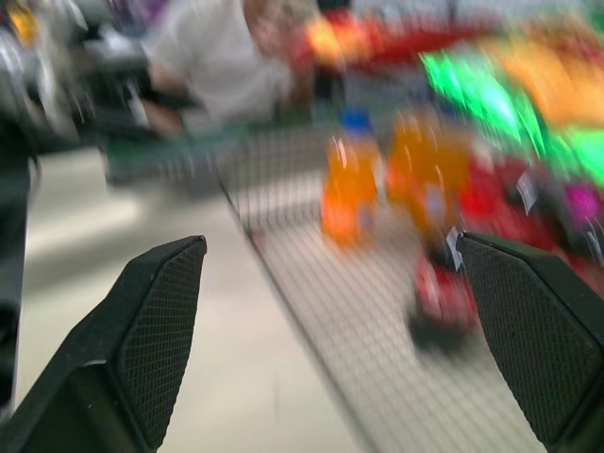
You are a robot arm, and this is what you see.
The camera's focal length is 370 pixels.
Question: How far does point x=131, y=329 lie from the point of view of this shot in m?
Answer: It's roughly 0.061 metres from the lens.

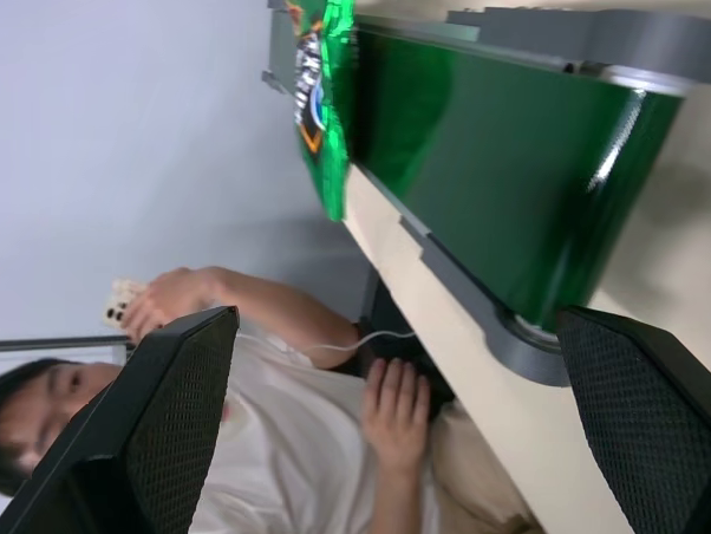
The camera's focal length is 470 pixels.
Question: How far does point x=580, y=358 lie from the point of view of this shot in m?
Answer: It's roughly 0.091 metres from the lens.

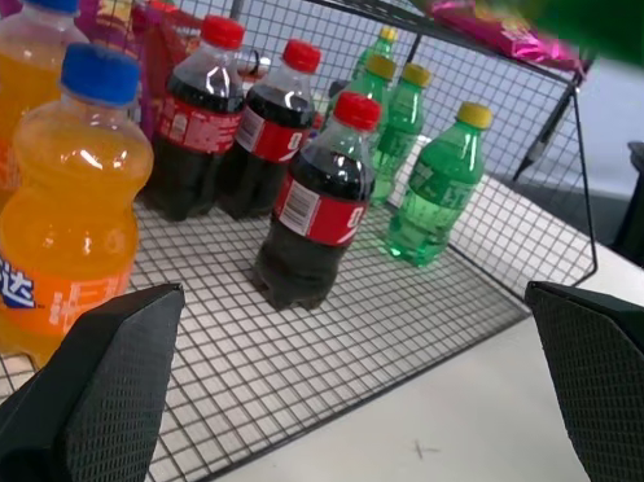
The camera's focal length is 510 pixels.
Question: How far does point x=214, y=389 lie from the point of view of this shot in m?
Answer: It's roughly 0.276 metres from the lens.

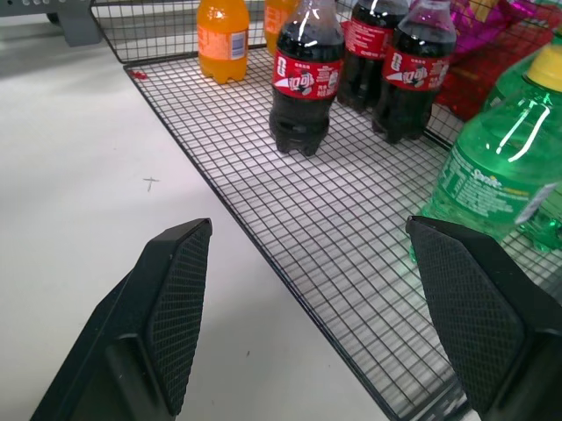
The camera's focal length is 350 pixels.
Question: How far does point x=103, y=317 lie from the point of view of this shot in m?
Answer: It's roughly 0.063 metres from the lens.

